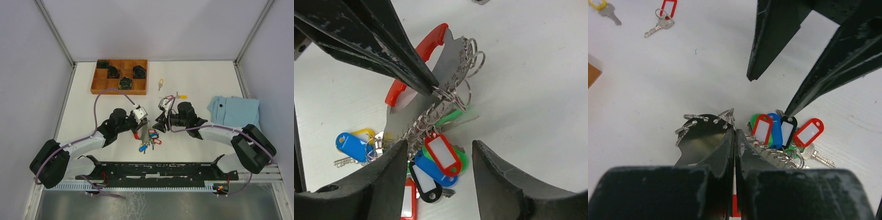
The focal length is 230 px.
* **forward gap from the jaw tips along the gripper's axis to the tags at pixel <440, 150> (cm):** 3.5
